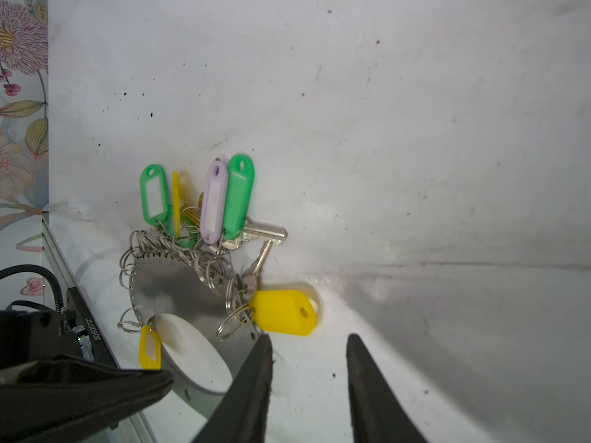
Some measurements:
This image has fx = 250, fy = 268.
* **the yellow tag at x=284, y=313 range from camera (millimetres):** 133
* **the spot at x=523, y=388 depth value (millimetres):** 78
* **measured distance the yellow tag at x=284, y=313 to the spot at x=568, y=343 (millimetres):** 107
